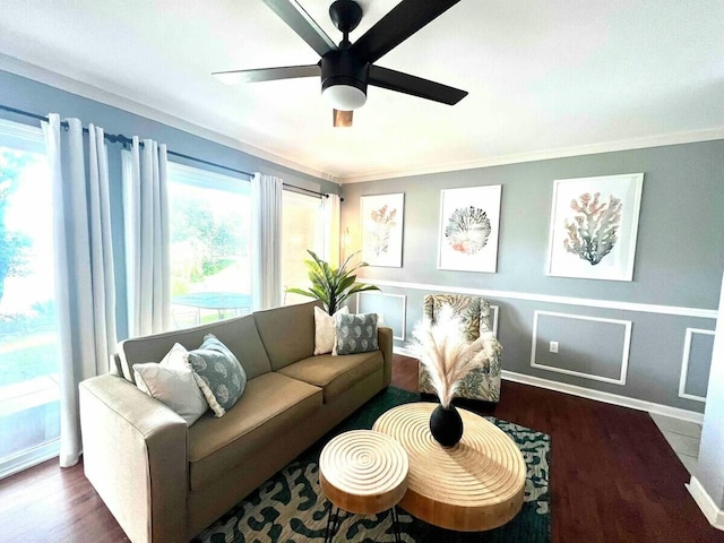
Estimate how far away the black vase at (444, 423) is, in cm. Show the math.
Edge pixels: (450, 404), (450, 447)
True span: about 21.1 cm
Span in pixels = 447 - 404 = 43 px
Focal length: about 300 px
Distance from the camera = focal length * true span / span in pixels = 300 * 21.1 / 43 = 147.2 cm
